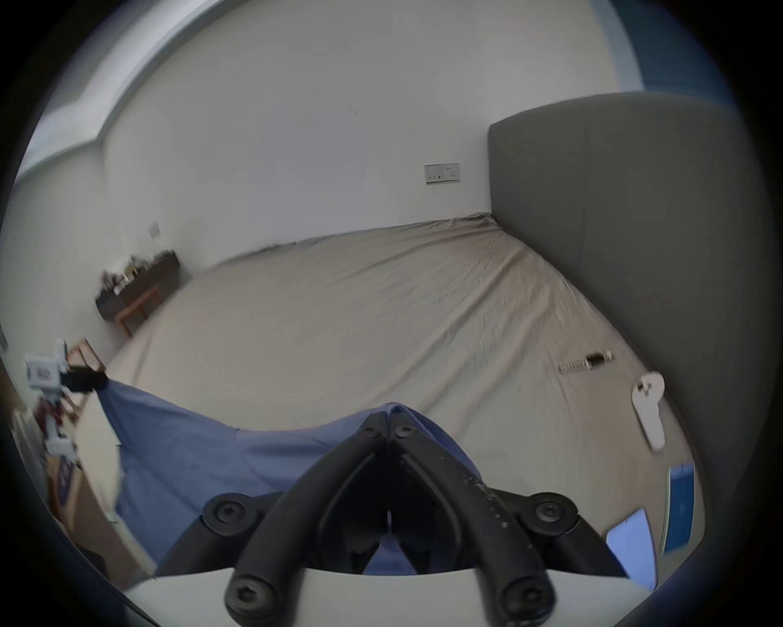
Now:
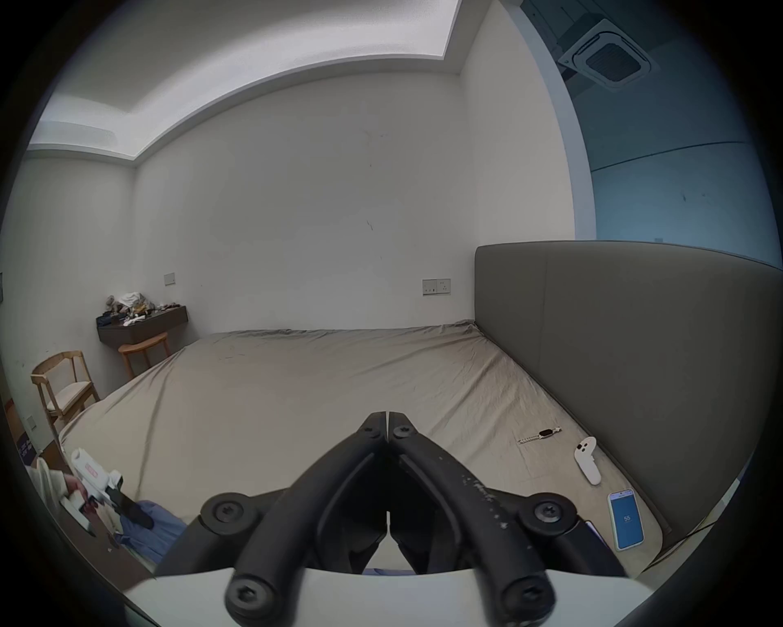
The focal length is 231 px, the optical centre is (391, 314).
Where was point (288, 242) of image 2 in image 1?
[262, 150]
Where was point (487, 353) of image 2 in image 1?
[509, 248]
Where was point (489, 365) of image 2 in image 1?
[512, 261]
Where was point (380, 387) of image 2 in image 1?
[367, 292]
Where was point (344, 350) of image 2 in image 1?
[333, 254]
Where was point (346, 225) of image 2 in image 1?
[325, 117]
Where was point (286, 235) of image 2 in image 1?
[259, 143]
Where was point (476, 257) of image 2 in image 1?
[489, 137]
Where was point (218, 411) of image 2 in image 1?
[190, 348]
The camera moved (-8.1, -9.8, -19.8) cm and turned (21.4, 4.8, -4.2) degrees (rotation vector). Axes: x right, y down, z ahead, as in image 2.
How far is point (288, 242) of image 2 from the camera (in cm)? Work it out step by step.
Match in image 1: (262, 150)
Lens distortion: too large to triangulate
Depth by eye ~ 134.7 cm
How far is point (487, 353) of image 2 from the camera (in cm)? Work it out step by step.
Match in image 1: (509, 248)
Lens distortion: too large to triangulate
Depth by eye ~ 101.8 cm
